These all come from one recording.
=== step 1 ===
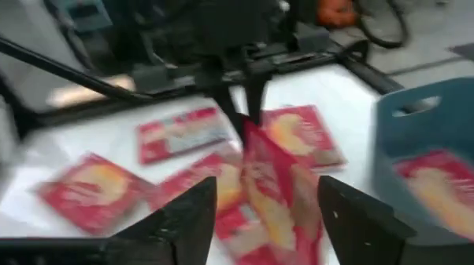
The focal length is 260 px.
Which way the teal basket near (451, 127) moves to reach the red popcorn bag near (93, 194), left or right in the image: left.
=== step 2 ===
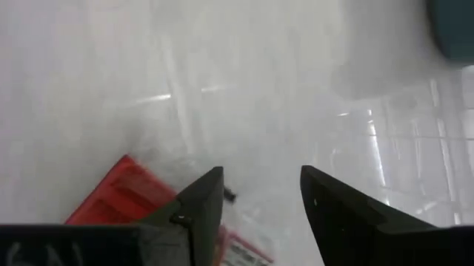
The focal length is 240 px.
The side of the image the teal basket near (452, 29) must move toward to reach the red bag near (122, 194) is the left.
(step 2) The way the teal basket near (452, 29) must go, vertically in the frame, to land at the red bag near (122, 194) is down.
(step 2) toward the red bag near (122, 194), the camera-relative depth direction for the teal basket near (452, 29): closer
